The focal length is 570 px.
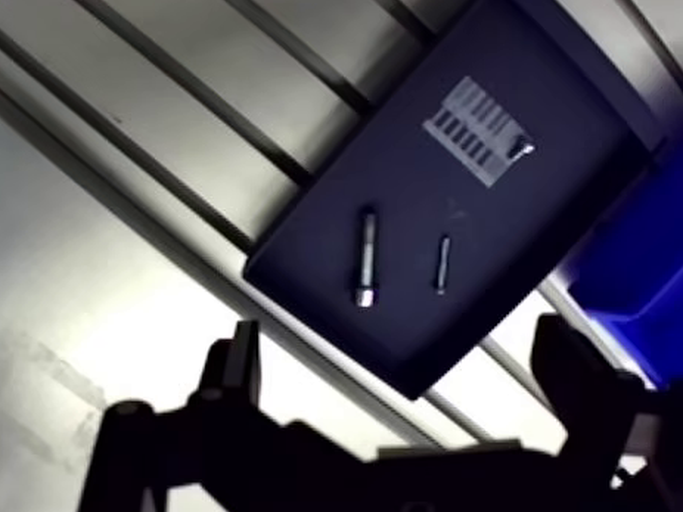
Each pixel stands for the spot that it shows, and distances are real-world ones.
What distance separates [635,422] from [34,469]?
0.407m

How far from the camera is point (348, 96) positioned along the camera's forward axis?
28.9cm

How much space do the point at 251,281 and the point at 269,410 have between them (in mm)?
96

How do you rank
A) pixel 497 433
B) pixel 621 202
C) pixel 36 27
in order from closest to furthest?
pixel 36 27 < pixel 621 202 < pixel 497 433

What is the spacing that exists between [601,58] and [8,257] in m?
0.347

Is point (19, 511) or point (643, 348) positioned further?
point (19, 511)

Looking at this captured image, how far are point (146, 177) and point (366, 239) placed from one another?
0.125 meters

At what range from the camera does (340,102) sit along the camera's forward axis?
285 millimetres

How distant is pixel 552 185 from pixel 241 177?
0.559 feet

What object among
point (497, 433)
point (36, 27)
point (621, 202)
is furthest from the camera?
point (497, 433)

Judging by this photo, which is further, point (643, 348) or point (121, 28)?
point (643, 348)

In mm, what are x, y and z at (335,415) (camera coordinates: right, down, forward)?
(-3, 98, 342)

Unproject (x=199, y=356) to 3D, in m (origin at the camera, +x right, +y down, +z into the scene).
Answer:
(-0.083, 0.059, 0.323)

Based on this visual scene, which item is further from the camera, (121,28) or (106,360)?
(106,360)

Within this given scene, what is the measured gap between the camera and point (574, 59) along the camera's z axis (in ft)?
0.817

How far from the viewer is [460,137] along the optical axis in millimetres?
286

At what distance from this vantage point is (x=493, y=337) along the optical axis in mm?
339

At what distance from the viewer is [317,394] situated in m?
0.335

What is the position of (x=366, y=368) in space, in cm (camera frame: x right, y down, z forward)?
(1.4, 6.2, 31.3)

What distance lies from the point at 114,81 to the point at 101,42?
24 millimetres

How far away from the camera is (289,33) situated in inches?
10.84

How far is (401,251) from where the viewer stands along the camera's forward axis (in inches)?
12.17

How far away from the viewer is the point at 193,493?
36.9 cm
